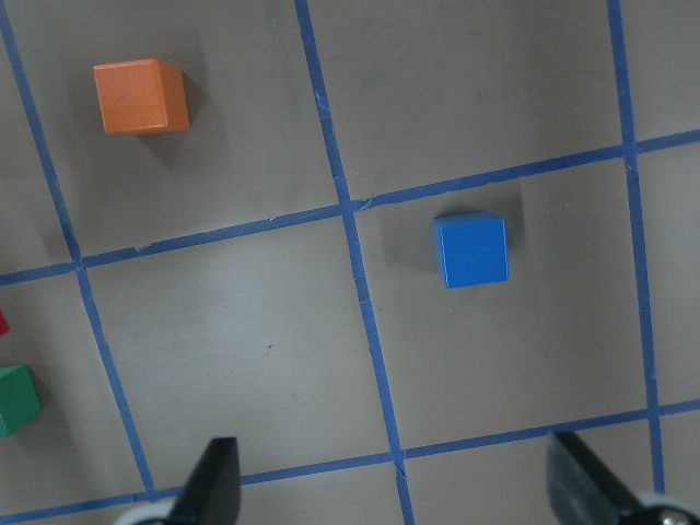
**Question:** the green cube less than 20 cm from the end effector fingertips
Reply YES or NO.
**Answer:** NO

